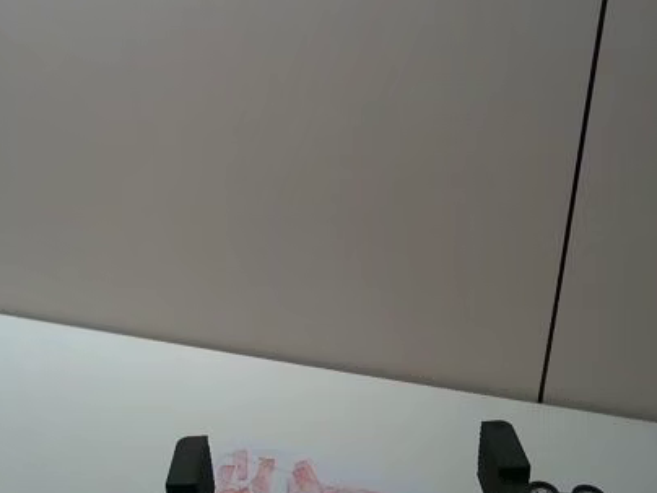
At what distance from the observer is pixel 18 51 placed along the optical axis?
2.247 ft

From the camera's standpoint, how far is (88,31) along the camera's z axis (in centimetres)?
65.4

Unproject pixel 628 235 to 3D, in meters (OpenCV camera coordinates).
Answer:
(0.263, -0.010, 0.562)

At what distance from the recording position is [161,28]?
630mm

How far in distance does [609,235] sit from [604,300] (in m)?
0.063

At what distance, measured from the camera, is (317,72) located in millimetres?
599

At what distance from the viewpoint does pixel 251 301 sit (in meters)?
0.699

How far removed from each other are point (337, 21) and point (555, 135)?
215 millimetres

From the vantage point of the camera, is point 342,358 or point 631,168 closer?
point 631,168

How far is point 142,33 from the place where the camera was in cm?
63.8

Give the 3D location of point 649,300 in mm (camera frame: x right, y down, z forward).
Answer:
(290, 49, 574)

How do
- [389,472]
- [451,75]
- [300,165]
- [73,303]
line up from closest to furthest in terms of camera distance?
[389,472] → [451,75] → [300,165] → [73,303]

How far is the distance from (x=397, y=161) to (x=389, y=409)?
23.6 cm

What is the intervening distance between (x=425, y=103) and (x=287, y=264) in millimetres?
216

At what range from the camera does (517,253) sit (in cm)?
59.7

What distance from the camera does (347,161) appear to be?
618mm

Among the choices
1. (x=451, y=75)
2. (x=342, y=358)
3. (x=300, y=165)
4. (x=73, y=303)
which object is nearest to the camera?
(x=451, y=75)

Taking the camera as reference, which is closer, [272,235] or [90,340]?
[272,235]

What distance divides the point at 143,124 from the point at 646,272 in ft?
1.663

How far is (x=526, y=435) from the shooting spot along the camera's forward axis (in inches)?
22.69

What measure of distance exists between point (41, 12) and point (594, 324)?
629 millimetres

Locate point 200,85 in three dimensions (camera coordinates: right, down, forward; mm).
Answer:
(-125, -157, 637)

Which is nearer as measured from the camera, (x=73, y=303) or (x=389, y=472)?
(x=389, y=472)
